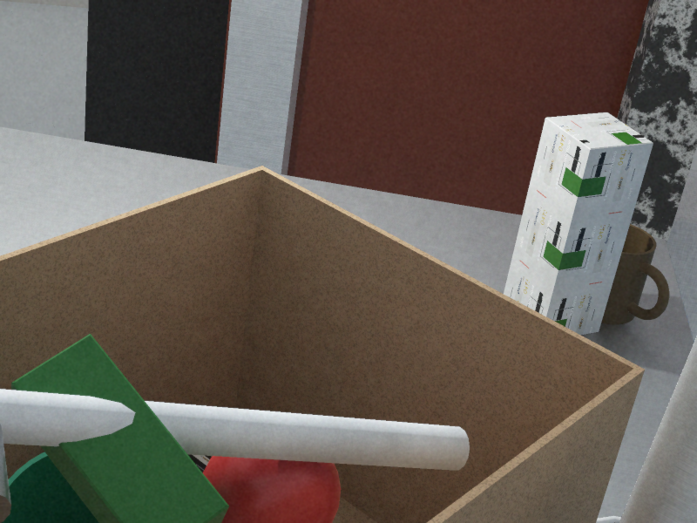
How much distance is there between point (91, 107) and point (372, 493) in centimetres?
179.2

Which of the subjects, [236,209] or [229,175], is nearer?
[236,209]

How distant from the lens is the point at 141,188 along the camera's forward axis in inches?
48.58

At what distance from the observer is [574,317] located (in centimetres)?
108.5

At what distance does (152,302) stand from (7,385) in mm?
113

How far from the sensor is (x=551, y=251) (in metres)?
1.05

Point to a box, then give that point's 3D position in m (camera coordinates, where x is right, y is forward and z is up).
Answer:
(577, 218), at (0.196, 1.019, 0.037)

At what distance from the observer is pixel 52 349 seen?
72.8cm

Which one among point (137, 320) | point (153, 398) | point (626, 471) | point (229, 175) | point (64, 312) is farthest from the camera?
point (229, 175)

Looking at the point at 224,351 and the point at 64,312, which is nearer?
the point at 64,312

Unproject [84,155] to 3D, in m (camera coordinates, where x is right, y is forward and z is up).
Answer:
(-0.285, 1.282, 0.114)

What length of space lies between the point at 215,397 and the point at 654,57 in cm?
132.6

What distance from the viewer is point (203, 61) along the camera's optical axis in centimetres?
239.6

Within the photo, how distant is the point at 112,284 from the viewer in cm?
74.4

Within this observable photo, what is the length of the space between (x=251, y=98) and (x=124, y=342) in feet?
4.36

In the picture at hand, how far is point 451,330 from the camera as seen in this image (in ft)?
2.42

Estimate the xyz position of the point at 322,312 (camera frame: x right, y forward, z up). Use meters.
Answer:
(-0.018, 0.812, -0.035)

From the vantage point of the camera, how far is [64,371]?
572 millimetres
